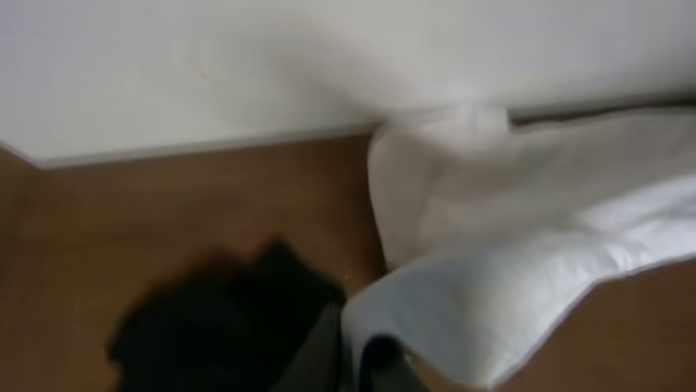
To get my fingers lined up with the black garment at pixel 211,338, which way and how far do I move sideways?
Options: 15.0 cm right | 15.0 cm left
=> 15.0 cm left
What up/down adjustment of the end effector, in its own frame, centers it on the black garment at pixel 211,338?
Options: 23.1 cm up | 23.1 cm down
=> 23.1 cm down
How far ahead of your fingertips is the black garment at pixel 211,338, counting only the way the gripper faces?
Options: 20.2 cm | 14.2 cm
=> 20.2 cm
